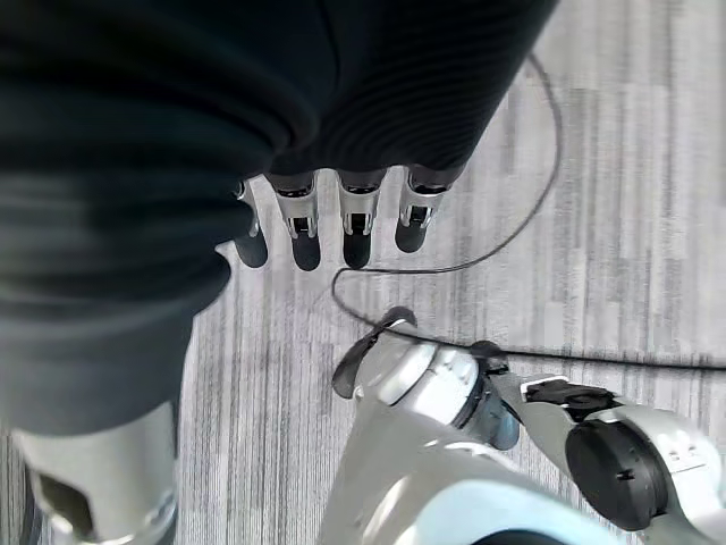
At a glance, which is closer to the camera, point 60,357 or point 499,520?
point 60,357

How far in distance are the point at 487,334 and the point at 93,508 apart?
0.684 m

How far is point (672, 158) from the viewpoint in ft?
2.171

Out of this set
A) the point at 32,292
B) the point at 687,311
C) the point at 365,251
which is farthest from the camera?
the point at 687,311

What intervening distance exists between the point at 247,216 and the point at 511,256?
673mm

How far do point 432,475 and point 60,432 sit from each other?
14.0cm

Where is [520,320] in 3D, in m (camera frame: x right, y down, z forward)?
(0.322, 0.057, 0.663)

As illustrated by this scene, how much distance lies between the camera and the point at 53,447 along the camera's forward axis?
0.061 m

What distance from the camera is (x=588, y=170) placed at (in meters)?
0.663

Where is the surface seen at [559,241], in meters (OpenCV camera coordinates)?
(0.396, -0.090, 0.666)

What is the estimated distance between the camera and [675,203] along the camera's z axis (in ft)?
2.169

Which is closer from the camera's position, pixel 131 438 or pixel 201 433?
pixel 131 438

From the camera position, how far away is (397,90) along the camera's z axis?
0.232 ft

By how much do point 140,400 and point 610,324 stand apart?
79.5 centimetres

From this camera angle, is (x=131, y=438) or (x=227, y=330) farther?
(x=227, y=330)

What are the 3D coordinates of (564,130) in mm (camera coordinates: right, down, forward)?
(401, -294, 661)

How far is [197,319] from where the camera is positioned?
26.56 inches

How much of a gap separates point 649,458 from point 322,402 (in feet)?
1.698

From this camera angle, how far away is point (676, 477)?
240mm

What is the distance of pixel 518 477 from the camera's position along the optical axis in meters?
0.157

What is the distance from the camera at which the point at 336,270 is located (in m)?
0.652

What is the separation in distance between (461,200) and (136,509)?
67.7 centimetres

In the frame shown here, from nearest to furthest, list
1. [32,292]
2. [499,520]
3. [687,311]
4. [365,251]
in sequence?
1. [32,292]
2. [499,520]
3. [365,251]
4. [687,311]
